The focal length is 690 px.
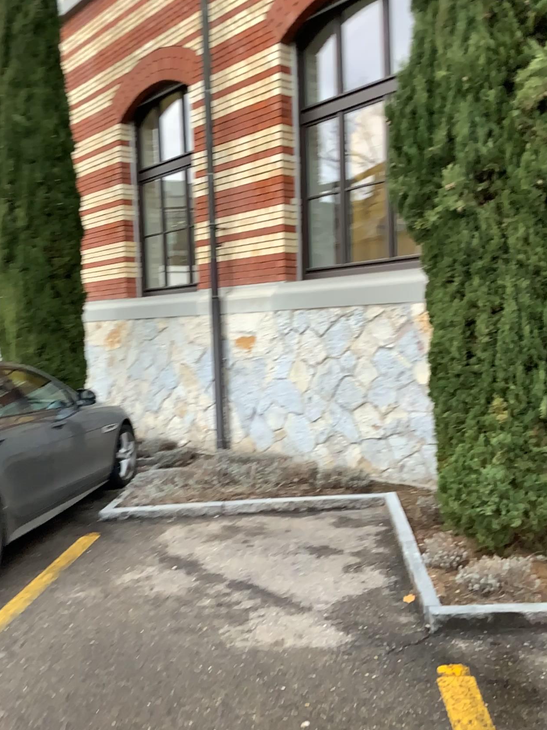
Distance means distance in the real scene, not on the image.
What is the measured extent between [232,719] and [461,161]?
8.71 feet

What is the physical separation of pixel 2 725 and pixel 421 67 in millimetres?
3572

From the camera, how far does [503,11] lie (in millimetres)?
3215

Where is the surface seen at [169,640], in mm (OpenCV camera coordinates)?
(-500, 1328, 3344)

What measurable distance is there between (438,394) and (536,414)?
574mm

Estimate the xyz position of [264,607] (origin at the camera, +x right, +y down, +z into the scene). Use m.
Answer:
(-0.05, 1.28, 3.65)

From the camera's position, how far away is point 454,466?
3.63m

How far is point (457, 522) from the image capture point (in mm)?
3727

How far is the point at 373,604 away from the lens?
11.7 ft

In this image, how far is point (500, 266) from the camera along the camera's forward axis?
333cm

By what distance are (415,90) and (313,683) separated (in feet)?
9.50

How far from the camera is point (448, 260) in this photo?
3501 mm

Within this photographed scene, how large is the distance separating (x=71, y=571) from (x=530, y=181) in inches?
139

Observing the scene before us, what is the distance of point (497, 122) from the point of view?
3.26m

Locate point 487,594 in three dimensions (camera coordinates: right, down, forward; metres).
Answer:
(1.04, 1.12, 3.37)

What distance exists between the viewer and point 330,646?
3149 mm

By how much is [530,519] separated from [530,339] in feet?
2.99

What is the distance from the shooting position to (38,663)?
319 centimetres
